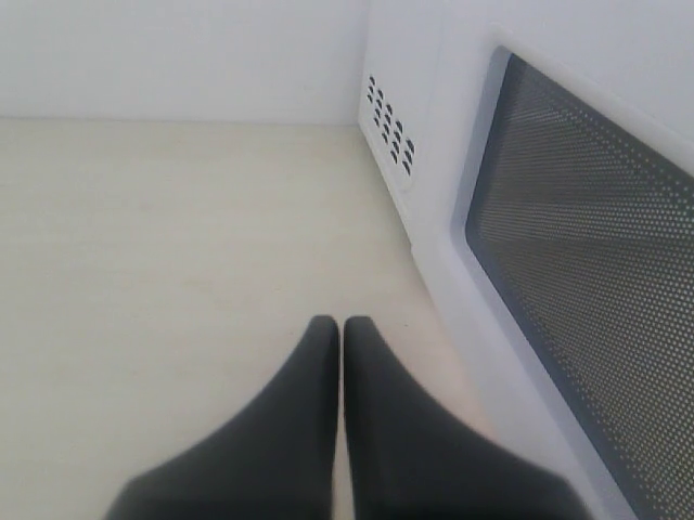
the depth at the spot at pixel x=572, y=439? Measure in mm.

Roughly 249 mm

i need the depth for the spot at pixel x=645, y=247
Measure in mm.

Roughly 205 mm

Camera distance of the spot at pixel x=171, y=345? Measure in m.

Roughly 0.354 m

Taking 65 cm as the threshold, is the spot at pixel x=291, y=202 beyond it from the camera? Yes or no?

No

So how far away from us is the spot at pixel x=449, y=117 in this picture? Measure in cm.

Roughly 35.9 cm

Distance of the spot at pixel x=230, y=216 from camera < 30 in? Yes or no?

Yes

